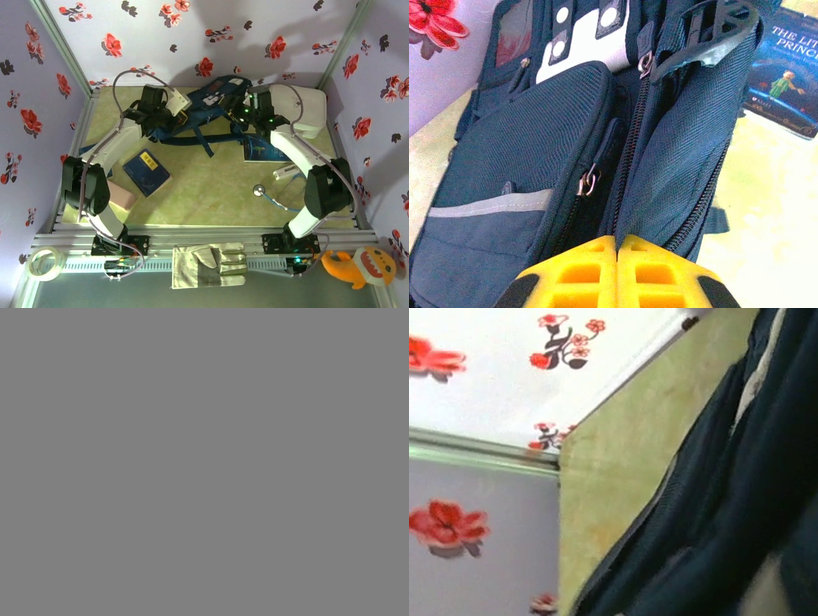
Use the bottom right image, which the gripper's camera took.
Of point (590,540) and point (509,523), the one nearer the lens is point (590,540).
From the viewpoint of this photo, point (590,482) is 68.6 cm away.
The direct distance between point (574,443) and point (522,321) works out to 24.4 cm.
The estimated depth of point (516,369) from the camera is 62.5 cm.
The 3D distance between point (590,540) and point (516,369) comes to 22.9 cm.
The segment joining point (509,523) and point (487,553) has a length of 5.9 cm.
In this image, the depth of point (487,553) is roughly 78.4 cm.
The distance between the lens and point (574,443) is 75.3 cm.
